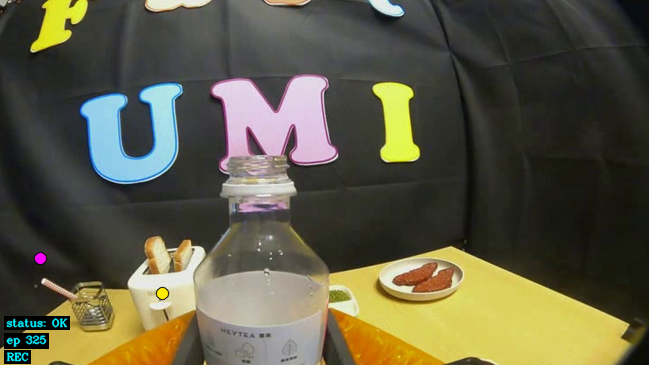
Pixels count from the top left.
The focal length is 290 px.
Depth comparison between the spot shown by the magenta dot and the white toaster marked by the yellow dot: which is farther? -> the spot shown by the magenta dot
